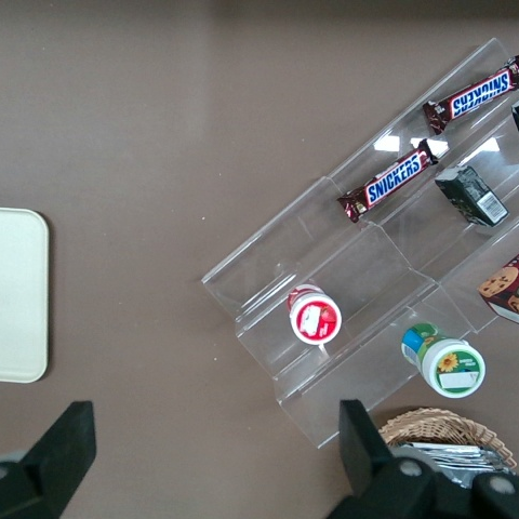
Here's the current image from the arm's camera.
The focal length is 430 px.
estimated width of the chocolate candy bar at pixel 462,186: 5 centimeters
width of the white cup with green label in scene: 5 centimeters
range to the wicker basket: 59 centimeters
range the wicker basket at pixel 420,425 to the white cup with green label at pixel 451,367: 26 centimeters
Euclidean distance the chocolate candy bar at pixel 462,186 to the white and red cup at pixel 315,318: 24 centimeters
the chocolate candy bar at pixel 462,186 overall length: 8 centimeters
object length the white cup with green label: 8 centimeters
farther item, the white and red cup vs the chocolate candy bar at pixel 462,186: the chocolate candy bar
